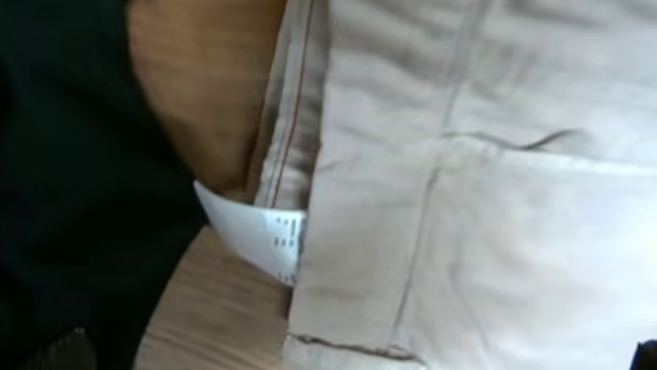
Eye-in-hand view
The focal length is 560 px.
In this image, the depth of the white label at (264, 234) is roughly 248 mm.
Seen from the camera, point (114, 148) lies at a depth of 235 mm.
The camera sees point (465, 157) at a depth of 257 mm.
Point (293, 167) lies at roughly 250 mm from the camera.
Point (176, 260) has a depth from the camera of 253 mm.
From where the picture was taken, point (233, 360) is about 264 mm away.
